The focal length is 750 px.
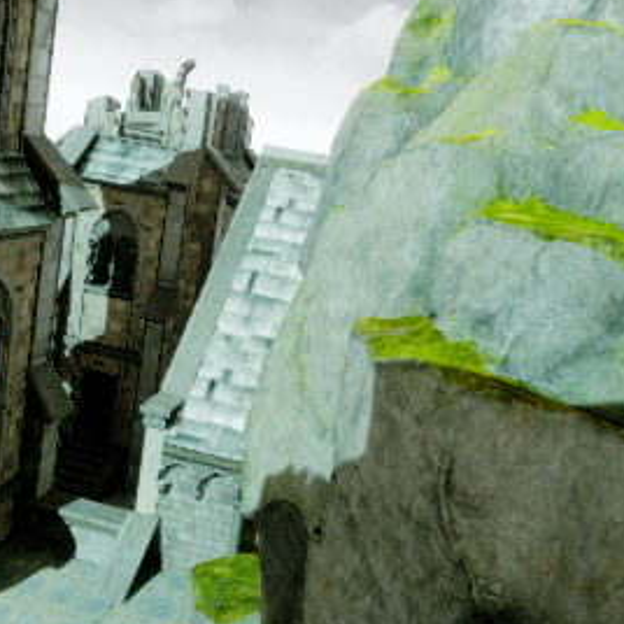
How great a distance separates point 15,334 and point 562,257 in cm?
1352

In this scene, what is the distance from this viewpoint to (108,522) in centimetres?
1725

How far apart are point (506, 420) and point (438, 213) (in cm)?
230

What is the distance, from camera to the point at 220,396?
56.5 ft

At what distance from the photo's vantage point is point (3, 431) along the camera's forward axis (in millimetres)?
16657

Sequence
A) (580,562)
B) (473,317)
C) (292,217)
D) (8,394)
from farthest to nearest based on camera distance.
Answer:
1. (292,217)
2. (8,394)
3. (473,317)
4. (580,562)

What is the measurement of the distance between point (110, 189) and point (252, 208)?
863 cm

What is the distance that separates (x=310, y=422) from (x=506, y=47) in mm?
5502

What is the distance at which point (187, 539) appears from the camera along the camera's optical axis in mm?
17203

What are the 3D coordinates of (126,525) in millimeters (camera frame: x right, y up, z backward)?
(-4014, -4593, -17120)

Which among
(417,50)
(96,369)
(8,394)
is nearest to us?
(417,50)

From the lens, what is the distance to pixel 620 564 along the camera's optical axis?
5.21m

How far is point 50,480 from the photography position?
59.5 feet

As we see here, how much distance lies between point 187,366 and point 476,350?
12534 millimetres

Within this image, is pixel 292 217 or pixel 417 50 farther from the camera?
pixel 292 217

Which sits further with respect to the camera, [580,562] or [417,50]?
[417,50]

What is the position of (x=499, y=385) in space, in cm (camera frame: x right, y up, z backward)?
(136, -51, -538)

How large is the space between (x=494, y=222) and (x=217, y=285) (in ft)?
43.8

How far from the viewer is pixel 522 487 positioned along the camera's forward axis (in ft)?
17.1

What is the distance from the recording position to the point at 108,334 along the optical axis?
2751 cm

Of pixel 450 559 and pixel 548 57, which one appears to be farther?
pixel 548 57

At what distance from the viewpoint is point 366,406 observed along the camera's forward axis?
6.01m

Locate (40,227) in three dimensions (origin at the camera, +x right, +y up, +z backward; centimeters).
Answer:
(-567, 186, -1588)
